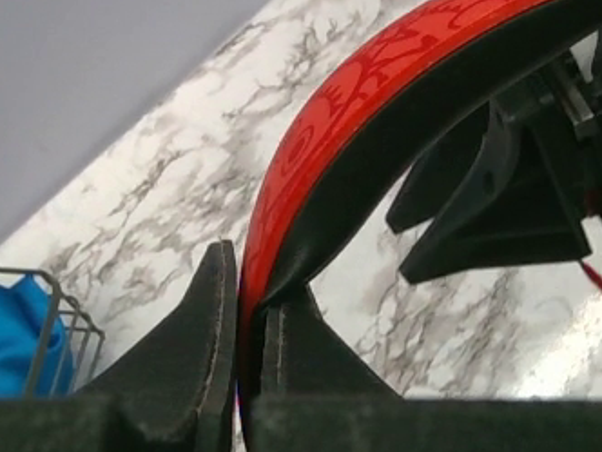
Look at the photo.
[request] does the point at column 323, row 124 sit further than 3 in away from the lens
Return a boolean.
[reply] true
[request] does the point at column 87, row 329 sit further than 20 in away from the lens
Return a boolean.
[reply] true
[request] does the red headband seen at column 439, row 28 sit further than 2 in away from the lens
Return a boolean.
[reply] true
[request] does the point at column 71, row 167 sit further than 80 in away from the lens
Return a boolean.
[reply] false
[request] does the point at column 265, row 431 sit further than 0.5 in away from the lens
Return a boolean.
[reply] true
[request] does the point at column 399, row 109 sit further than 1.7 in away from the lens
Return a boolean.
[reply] true
